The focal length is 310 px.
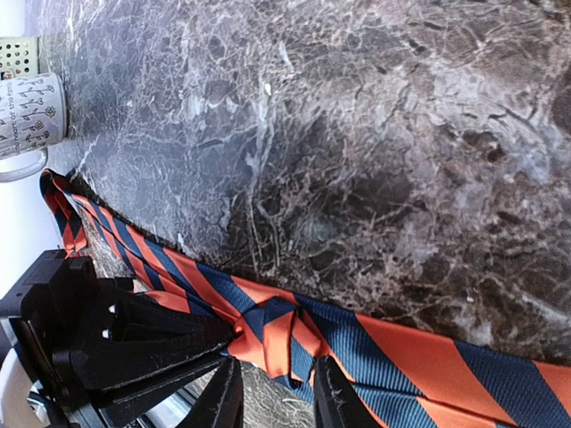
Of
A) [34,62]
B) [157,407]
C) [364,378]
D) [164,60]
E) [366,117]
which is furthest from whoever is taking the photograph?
[157,407]

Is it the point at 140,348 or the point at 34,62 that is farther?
the point at 34,62

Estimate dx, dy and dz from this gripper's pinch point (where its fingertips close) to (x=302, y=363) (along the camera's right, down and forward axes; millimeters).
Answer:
(10, 8, 20)

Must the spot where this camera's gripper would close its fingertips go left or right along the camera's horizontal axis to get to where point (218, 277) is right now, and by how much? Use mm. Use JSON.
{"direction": "left", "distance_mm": 29}

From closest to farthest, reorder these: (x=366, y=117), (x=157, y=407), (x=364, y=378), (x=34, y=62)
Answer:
(x=366, y=117), (x=364, y=378), (x=34, y=62), (x=157, y=407)

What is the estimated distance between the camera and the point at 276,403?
0.525ft

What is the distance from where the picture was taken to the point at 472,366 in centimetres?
7.4

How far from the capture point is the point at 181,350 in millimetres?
127

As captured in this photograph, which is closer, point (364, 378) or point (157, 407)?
point (364, 378)

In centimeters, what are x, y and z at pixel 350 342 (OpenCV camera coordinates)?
(2.7, 4.7, 10.2)

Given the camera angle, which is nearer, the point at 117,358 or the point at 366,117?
the point at 366,117

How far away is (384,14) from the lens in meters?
0.07

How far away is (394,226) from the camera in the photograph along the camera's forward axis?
3.27 inches

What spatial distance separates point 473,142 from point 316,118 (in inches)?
1.81

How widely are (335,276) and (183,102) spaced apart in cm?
9.9

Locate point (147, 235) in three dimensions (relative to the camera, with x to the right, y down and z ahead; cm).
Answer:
(-8.9, 1.5, 19.8)

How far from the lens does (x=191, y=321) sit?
0.15 metres

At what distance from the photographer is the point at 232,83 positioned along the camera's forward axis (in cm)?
10.6

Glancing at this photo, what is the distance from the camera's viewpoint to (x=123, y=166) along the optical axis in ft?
0.63

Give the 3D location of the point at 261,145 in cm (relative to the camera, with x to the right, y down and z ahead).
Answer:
(-0.5, -2.4, 10.6)

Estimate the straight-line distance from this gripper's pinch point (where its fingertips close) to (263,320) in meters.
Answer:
0.03

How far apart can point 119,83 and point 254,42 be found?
12.0 cm

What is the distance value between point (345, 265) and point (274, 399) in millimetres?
115

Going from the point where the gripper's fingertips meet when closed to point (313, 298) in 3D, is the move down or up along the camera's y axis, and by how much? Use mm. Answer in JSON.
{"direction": "up", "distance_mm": 20}

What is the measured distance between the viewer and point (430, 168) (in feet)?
0.23

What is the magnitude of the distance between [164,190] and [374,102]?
0.408ft

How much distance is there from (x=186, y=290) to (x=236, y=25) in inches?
5.76
